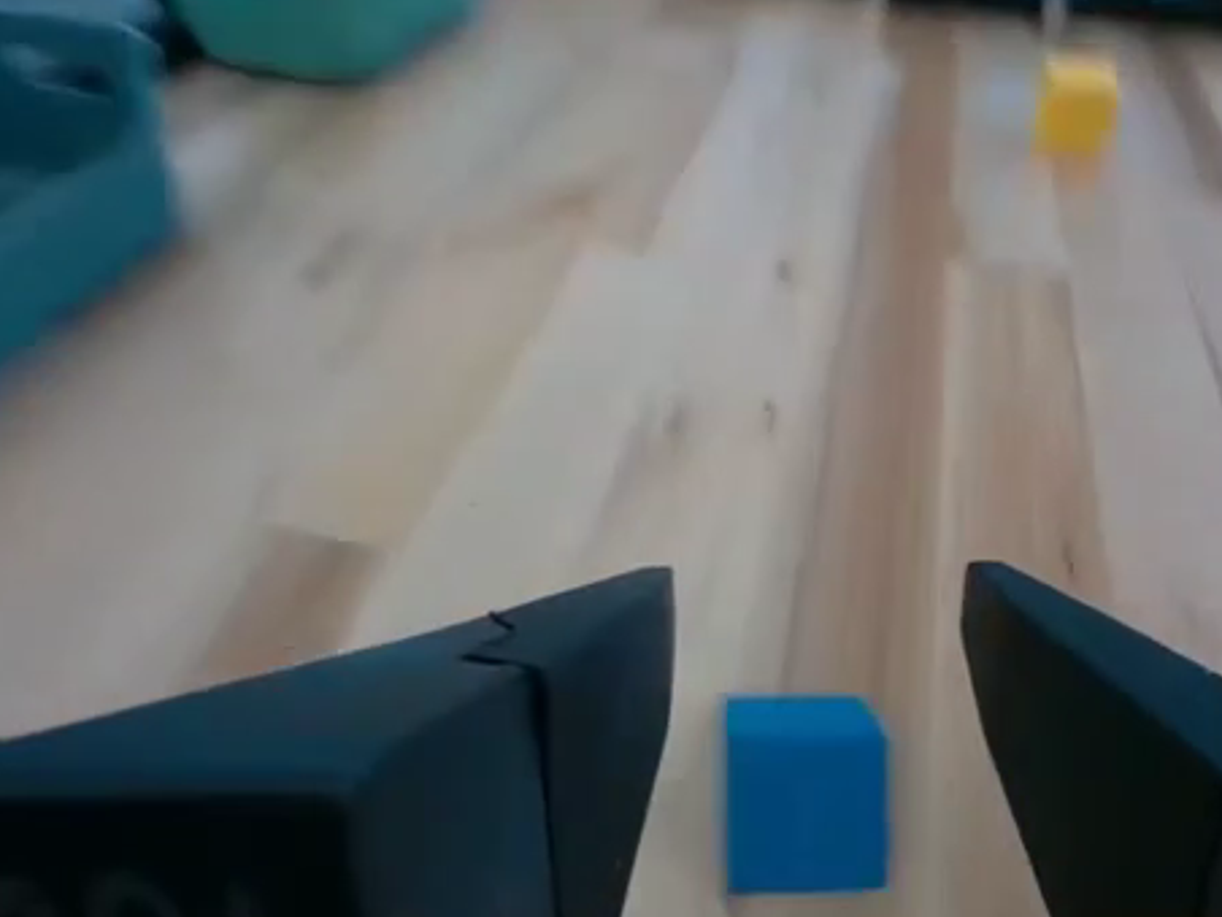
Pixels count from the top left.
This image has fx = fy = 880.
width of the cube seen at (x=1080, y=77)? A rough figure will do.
0.03m
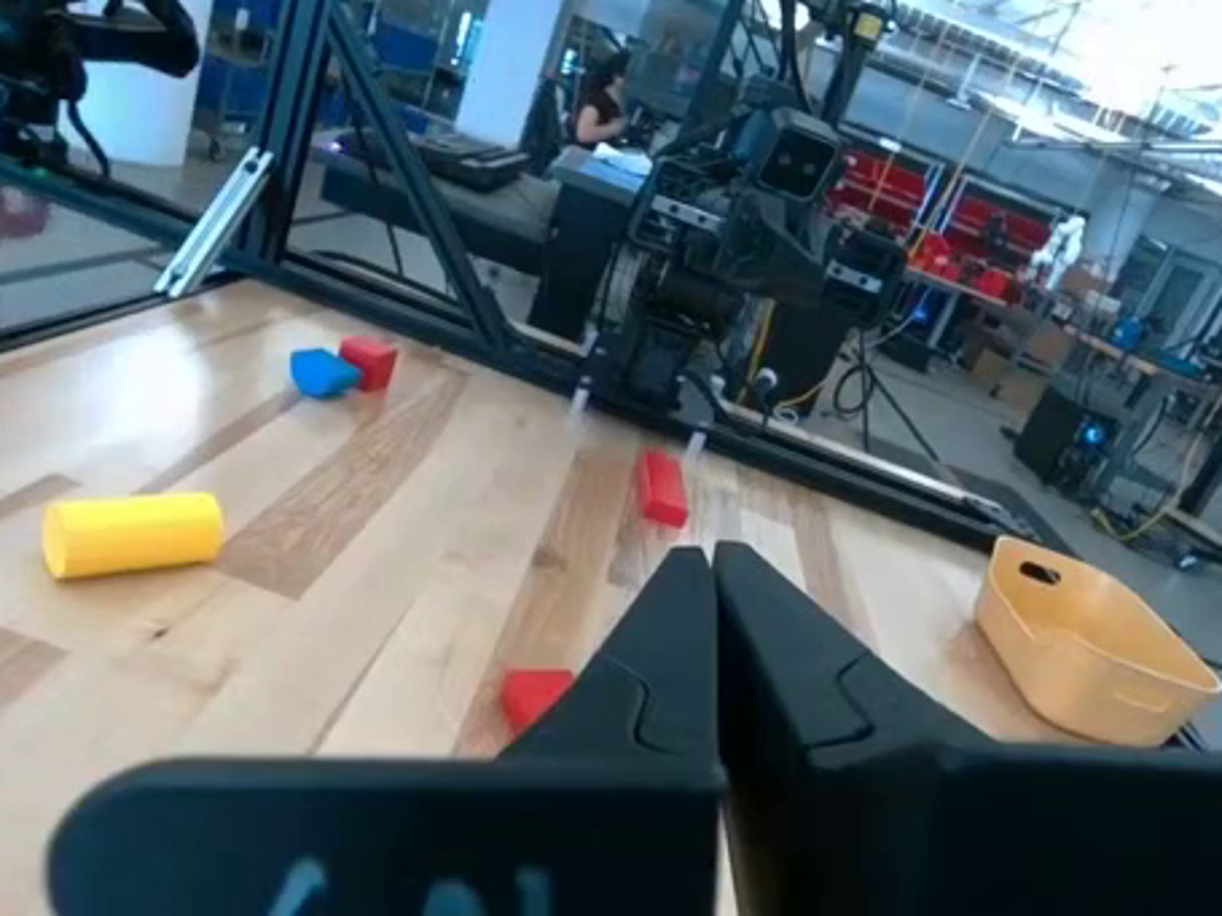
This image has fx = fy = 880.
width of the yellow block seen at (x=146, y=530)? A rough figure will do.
0.03m
